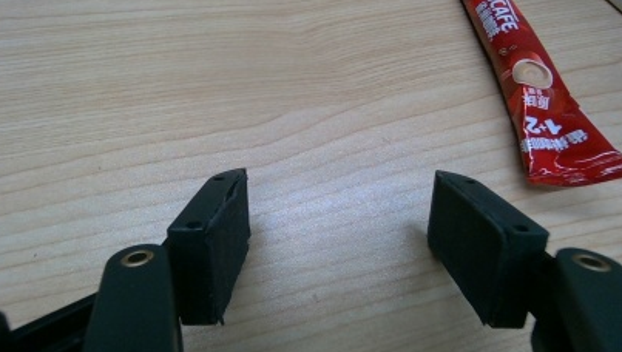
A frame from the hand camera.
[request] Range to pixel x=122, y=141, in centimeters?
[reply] 12.9 cm
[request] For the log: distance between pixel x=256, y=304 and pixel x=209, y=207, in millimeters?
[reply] 43 mm
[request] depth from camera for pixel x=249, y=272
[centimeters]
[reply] 10.5 cm
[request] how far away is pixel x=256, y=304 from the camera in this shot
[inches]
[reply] 3.9 in
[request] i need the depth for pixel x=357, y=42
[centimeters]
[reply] 15.7 cm
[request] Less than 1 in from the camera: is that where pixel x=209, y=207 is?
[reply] No
